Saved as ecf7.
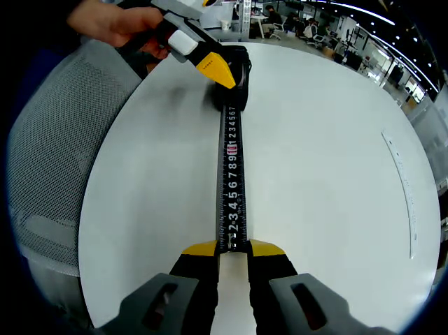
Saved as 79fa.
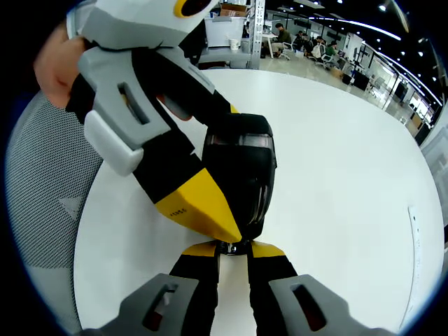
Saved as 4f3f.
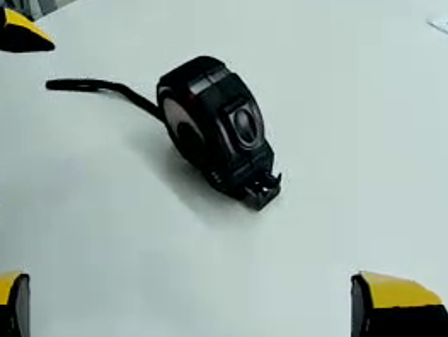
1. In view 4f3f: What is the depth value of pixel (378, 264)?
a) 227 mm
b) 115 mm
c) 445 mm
a
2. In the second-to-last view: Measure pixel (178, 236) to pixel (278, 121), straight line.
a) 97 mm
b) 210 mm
b
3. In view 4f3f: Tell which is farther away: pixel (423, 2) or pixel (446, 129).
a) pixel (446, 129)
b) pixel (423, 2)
b
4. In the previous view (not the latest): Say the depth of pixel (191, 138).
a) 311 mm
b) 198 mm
b
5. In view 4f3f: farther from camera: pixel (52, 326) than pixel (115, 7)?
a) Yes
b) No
b
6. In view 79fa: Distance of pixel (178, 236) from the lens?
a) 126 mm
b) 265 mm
a
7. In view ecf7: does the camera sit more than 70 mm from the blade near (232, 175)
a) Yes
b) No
a
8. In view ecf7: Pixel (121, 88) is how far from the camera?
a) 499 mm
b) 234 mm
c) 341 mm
b
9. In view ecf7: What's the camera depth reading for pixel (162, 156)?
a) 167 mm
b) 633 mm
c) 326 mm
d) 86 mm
a
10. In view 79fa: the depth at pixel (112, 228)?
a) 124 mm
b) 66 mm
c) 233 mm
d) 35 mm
a
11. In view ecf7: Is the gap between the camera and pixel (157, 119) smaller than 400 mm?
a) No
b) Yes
b
